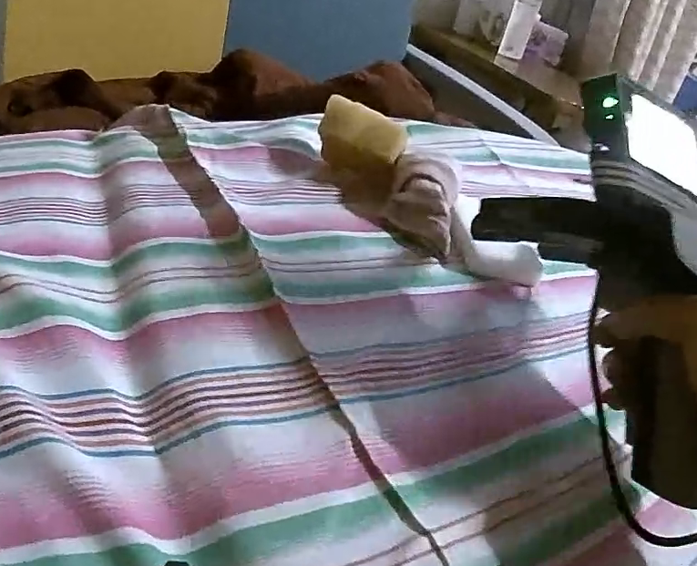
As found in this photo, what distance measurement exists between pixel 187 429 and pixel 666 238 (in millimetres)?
214

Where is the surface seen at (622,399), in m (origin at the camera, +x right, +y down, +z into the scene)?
(0.135, 0.051, 0.247)

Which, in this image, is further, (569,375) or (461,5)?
(461,5)

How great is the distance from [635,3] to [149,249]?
1.59 m

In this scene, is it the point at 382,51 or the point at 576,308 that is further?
the point at 382,51

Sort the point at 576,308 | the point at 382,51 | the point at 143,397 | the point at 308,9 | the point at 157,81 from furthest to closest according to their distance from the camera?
1. the point at 382,51
2. the point at 308,9
3. the point at 157,81
4. the point at 576,308
5. the point at 143,397

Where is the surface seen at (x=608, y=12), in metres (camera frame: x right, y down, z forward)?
(0.724, -0.827, 1.364)

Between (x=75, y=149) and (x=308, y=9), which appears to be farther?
(x=308, y=9)

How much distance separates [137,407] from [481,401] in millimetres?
166

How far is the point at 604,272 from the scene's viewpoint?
0.24 meters

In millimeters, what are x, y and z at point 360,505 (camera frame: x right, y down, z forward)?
(5, 84, 201)

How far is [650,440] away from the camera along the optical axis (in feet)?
0.73

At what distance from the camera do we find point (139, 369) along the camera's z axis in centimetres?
23.5

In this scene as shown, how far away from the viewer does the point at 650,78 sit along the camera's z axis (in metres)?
1.49

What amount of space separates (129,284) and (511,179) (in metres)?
0.42

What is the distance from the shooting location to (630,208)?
0.742ft

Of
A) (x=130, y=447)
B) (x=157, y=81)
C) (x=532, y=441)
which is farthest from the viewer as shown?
(x=157, y=81)

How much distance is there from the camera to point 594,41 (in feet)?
4.73

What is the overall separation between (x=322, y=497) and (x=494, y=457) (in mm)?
89

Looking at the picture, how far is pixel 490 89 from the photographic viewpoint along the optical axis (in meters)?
1.18

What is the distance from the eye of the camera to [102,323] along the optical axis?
0.26m

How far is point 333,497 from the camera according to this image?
20.1 cm

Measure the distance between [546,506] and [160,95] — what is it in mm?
807
